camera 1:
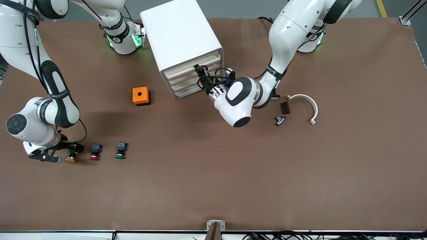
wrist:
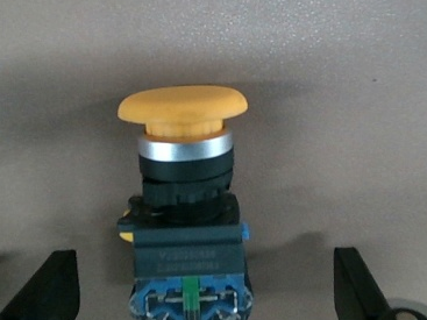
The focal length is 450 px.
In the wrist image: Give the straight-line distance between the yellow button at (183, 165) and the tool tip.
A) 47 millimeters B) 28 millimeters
A
